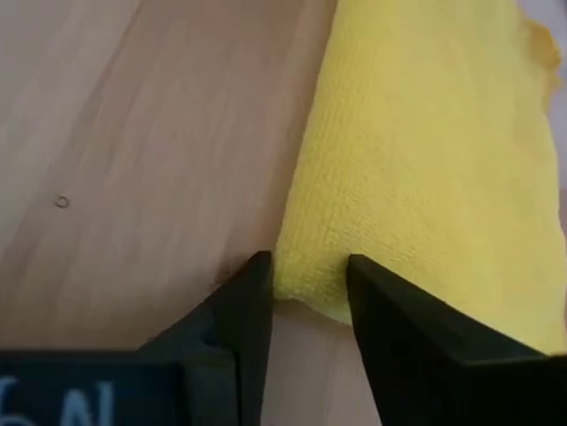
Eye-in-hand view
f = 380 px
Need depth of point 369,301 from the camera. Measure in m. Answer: It's roughly 0.087m from the lens.
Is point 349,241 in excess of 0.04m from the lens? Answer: yep
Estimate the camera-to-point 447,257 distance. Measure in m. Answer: Close to 0.137m.
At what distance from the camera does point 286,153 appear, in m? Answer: Depth: 0.112m.
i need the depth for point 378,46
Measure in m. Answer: Somewhere near 0.138m.
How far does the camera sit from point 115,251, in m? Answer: The depth is 0.082m.
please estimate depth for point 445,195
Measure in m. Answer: Close to 0.145m.
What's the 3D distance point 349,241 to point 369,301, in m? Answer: 0.026m
